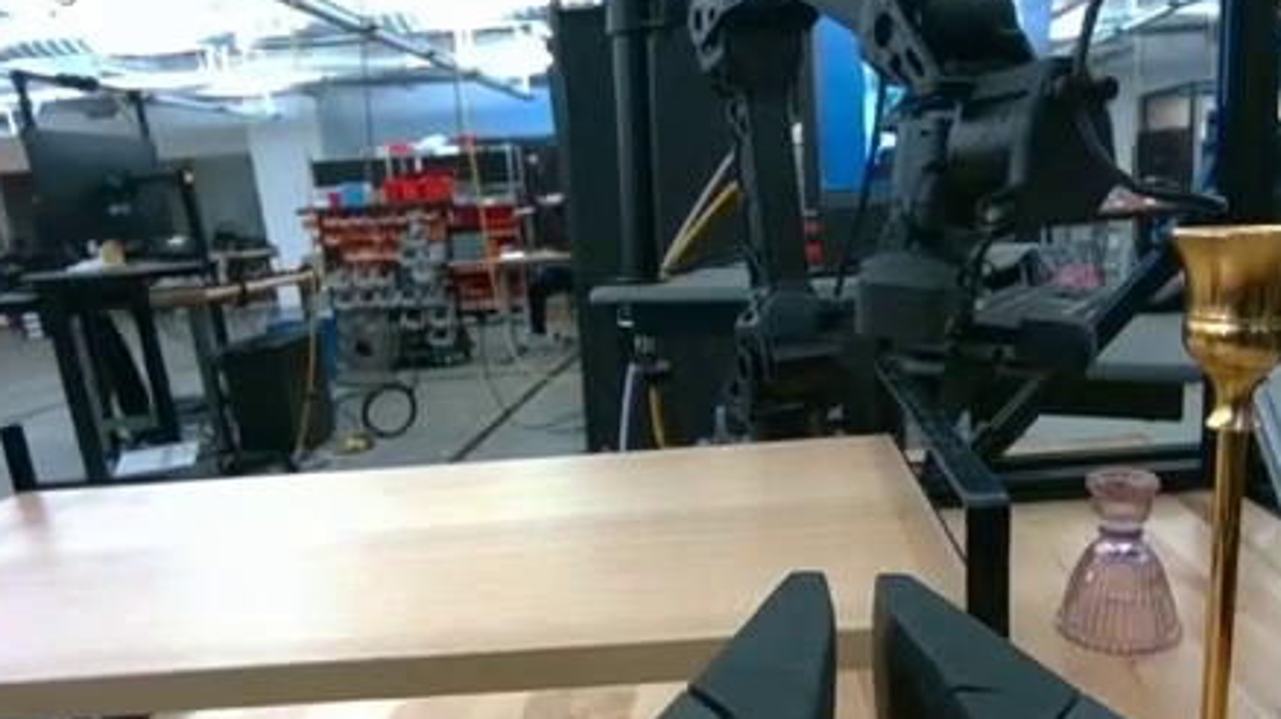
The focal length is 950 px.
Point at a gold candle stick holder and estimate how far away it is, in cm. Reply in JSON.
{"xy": [1241, 261], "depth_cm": 23.6}
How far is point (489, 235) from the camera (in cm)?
429.7
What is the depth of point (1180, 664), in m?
0.570
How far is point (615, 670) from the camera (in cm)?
25.4
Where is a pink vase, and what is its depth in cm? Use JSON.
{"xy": [1118, 615], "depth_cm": 59.8}
